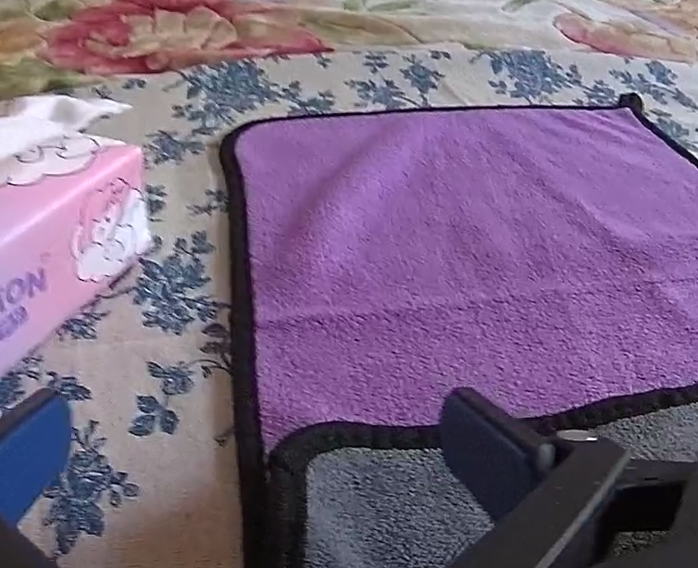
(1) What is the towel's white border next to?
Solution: The towel's border is black, not white.
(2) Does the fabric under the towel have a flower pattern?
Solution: Yes, it has a flower pattern.
(3) Camera distance of the grey underside near (374, 497) in centimeters? No need to be exact. Write numbers in words.
Solution: Seventeen centimetres.
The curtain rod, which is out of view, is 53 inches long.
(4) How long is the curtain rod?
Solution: The curtain rod is 53 inches long.
(5) If you measured from the camera, would the floral bedspread near (161, 33) or the purple towel near (513, 246) be closer?
Solution: The purple towel.
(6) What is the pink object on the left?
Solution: A pack of tissues
(7) What is the depth value of point (680, 341) in centimeters? No need to be exact. Write numbers in words.
Solution: Twenty-four centimetres.
